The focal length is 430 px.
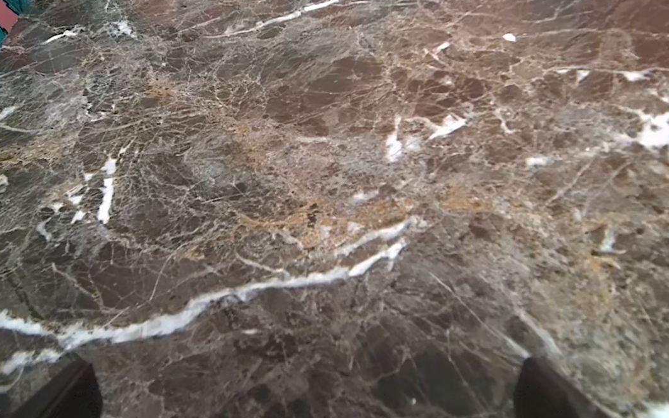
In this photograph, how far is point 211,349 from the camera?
174 millimetres

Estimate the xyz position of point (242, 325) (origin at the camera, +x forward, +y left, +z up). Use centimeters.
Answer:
(17.8, 3.8, -4.2)

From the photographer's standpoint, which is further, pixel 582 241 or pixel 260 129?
pixel 260 129

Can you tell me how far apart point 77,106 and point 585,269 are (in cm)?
27.8

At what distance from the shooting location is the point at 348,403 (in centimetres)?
16.2

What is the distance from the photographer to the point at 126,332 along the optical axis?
0.590 feet

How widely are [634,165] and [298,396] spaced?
0.17 meters

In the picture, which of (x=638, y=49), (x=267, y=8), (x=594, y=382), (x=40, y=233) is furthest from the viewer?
(x=267, y=8)

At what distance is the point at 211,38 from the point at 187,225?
0.13 m

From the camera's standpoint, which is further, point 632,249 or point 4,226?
point 4,226

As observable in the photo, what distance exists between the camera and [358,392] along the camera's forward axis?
0.16 m

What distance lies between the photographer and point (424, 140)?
0.21 metres

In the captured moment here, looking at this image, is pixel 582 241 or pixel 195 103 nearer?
pixel 582 241

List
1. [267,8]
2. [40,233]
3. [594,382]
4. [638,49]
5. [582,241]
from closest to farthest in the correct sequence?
[594,382]
[582,241]
[40,233]
[638,49]
[267,8]

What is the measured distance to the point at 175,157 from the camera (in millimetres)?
223

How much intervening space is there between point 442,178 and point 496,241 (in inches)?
1.34

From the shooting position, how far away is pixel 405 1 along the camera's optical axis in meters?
0.27

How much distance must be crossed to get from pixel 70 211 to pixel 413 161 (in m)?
0.17

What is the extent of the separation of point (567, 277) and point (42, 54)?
339mm

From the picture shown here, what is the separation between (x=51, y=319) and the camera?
0.19m

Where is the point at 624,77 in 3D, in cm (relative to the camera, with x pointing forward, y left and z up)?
(22.0, -14.4, 6.3)

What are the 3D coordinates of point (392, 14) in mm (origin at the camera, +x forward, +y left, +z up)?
(262, -36, 116)

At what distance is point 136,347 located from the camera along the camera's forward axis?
177 millimetres
